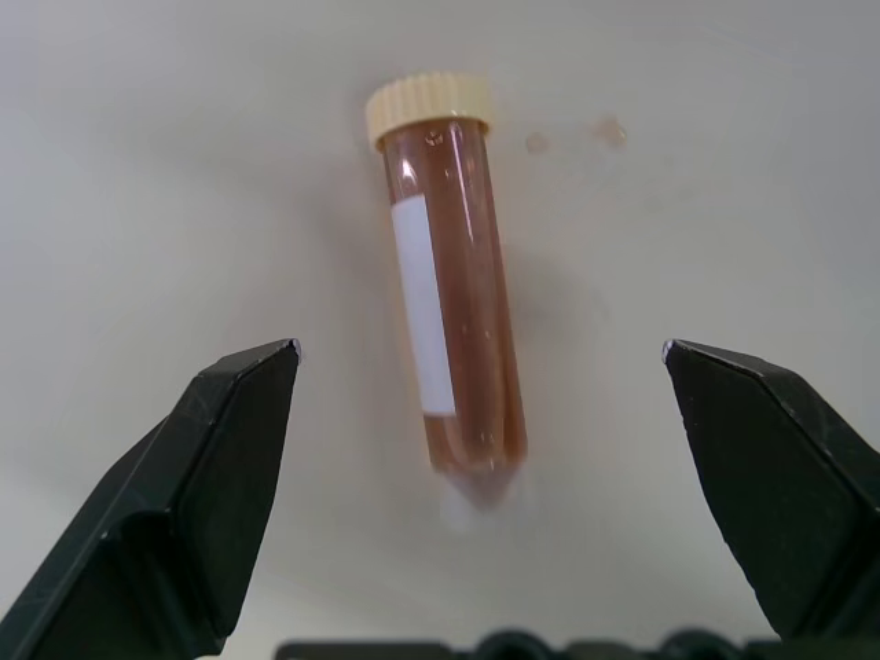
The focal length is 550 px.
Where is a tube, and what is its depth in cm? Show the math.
Location: (453, 289)
Endpoints: (403, 293), (505, 282)
Apparent size = √((505 - 403)² + (293 - 282)²) = 103 px
Actual size ≈ 2.8 cm
Depth = focal length · actual size / apparent size = 550 · 2.8 / 103 = 15.0 cm
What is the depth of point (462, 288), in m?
0.140
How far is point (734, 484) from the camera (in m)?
0.081
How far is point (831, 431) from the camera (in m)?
0.068
